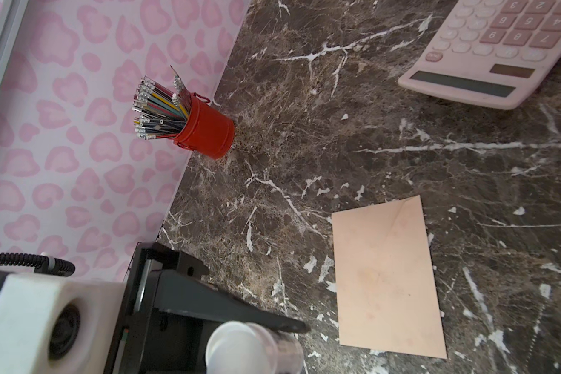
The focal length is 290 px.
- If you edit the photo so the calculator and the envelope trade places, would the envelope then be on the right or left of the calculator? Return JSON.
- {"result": "right"}
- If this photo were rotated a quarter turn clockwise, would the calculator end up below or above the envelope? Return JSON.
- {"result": "below"}
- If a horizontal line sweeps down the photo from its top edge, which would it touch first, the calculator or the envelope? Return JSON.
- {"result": "the calculator"}
